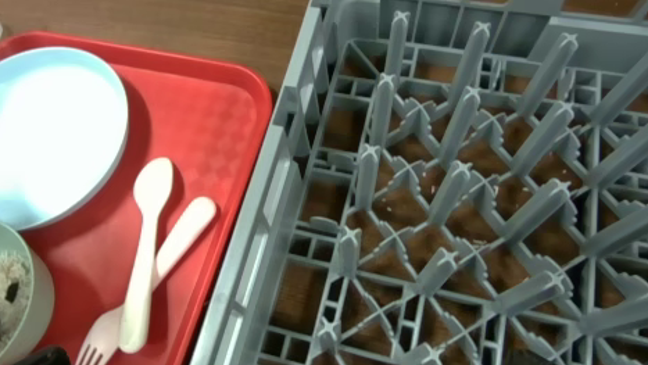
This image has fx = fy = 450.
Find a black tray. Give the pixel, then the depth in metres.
I can't spot any black tray.
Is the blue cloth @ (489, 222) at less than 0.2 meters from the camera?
I can't spot any blue cloth.
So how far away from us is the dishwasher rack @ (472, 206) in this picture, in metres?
0.343 meters
